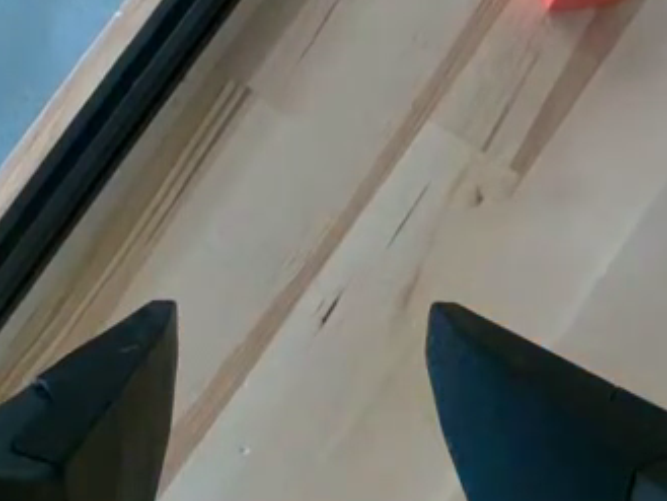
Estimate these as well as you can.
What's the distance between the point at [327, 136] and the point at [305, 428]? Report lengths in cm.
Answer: 11.6 cm
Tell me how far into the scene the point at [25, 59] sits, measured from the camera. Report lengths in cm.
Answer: 124.1 cm
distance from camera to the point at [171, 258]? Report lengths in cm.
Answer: 26.6 cm
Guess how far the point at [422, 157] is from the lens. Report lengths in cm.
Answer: 26.9 cm
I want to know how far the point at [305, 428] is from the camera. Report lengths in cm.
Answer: 25.5 cm
